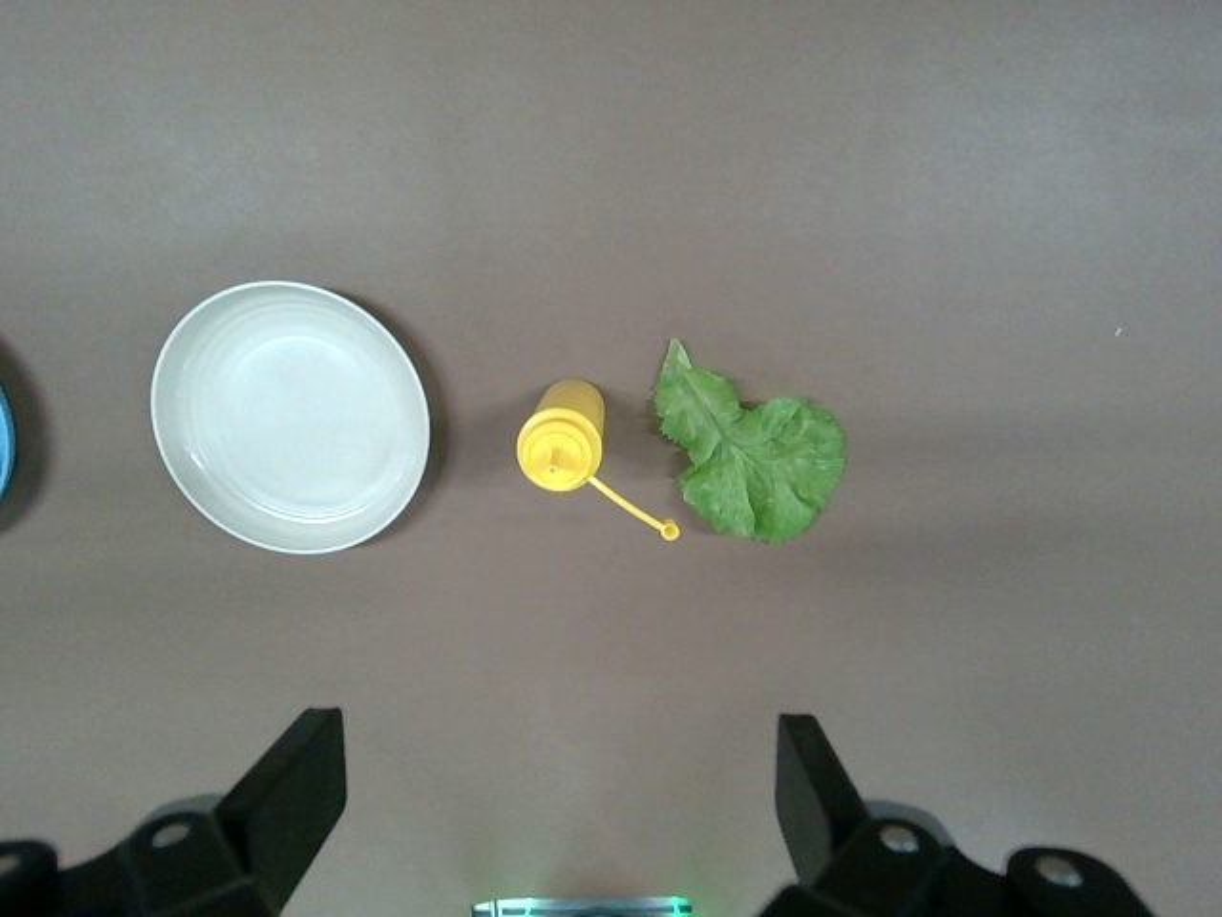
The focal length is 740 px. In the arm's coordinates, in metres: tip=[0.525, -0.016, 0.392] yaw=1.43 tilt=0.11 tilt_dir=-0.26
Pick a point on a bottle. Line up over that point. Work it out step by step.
Bottle: at (562, 438)
Spot straight below the gripper: (596, 469)
Error right in the image ≈ -0.017 m
Error up in the image ≈ 0.020 m
Image right, in the arm's axes = (cos(yaw), sin(yaw)) = (cos(1.43), sin(1.43)) = (0.140, 0.990)
Image up, in the arm's axes = (-sin(yaw), cos(yaw)) = (-0.990, 0.140)
Move = error right · image right + error up · image up = -0.017 · (0.140, 0.990) + 0.020 · (-0.990, 0.140) = (-0.022, -0.014) m
Goal = tip + move = (0.525, -0.016) + (-0.022, -0.014) = (0.503, -0.030) m
Length of the move = √((-0.022)² + (-0.014)²) = 0.026 m
Already lined up (within 0.02 m)? 0.026 ≥ 0.02, so no
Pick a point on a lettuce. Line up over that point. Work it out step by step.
Lettuce: at (751, 449)
Spot straight below the gripper: (596, 469)
Error right in the image ≈ 0.108 m
Error up in the image ≈ -0.016 m (measured parallel to the ground, though from here the point appears above the landing spot)
Image right, in the arm's axes = (cos(yaw), sin(yaw)) = (cos(1.43), sin(1.43)) = (0.140, 0.990)
Image up, in the arm's axes = (-sin(yaw), cos(yaw)) = (-0.990, 0.140)
Move = error right · image right + error up · image up = 0.108 · (0.140, 0.990) + (-0.016) · (-0.990, 0.140) = (0.031, 0.105) m
Goal = tip + move = (0.525, -0.016) + (0.031, 0.105) = (0.556, 0.089) m
Length of the move = √(0.031² + 0.105²) = 0.109 m
Already lined up (within 0.02 m)? 0.109 ≥ 0.02, so no
